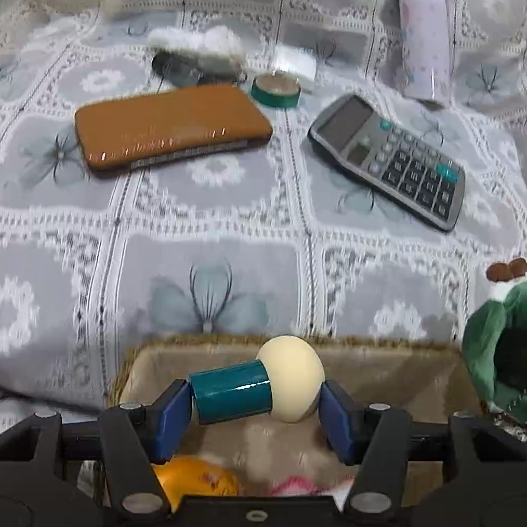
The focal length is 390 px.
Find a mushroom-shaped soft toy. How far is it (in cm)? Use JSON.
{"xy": [260, 389], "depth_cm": 12.9}
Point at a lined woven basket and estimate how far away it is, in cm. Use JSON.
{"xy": [385, 370], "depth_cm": 23.2}
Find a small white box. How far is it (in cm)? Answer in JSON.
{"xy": [297, 61], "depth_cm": 35.3}
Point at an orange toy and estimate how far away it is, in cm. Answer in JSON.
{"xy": [198, 482], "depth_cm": 17.1}
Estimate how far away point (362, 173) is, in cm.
28.2
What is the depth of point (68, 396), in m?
0.204
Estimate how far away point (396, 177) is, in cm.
28.7
